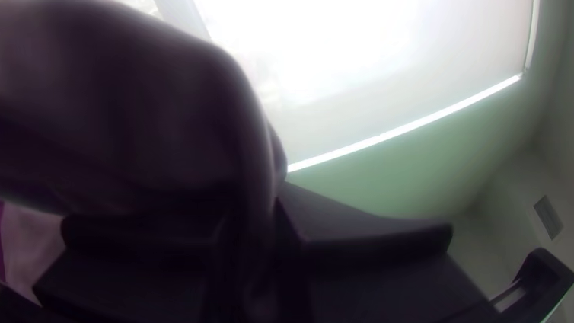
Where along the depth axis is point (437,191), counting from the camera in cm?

100 cm

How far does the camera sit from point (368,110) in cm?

62 cm

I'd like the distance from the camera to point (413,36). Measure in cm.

49 cm

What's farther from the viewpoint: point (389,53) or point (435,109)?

point (435,109)

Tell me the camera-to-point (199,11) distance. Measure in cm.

39 cm

